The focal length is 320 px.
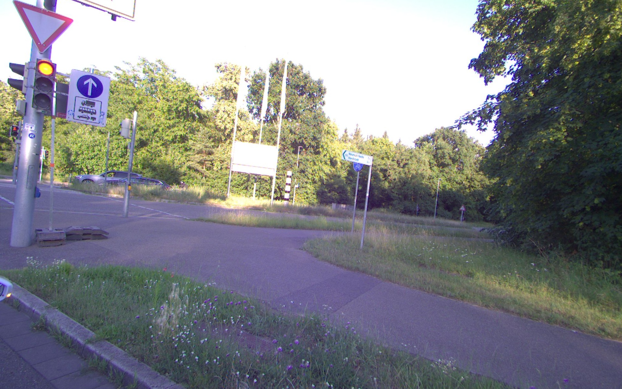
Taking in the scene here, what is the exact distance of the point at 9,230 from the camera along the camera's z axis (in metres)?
6.86

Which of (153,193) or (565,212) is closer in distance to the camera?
(565,212)

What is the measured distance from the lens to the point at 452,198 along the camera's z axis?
70.1m

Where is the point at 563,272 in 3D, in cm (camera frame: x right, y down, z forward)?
(602, 158, 765)

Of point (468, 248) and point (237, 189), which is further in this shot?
point (237, 189)

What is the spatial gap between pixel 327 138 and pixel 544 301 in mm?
52382

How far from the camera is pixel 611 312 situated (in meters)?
5.37

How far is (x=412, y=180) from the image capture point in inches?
2480

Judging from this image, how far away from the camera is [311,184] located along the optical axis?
55531 mm

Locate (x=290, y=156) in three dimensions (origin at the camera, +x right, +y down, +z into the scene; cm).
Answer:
(-322, -678, 4780)

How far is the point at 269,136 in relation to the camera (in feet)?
151

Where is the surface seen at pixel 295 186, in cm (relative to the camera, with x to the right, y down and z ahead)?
(-257, -240, 4752)

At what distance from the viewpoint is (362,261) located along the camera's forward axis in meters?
7.38

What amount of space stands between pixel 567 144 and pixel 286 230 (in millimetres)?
9069

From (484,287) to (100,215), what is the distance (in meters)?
11.9

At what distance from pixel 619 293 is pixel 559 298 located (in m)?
2.36

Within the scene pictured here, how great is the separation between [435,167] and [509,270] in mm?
69380

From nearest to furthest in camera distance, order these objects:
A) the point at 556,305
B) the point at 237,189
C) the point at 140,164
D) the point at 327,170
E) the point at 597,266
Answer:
the point at 556,305, the point at 597,266, the point at 140,164, the point at 237,189, the point at 327,170

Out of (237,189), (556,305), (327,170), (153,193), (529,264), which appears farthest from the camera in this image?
(327,170)

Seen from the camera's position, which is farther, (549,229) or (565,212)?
(549,229)

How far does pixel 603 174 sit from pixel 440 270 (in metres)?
4.09

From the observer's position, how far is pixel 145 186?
68.7 ft

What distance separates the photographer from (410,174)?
210 feet
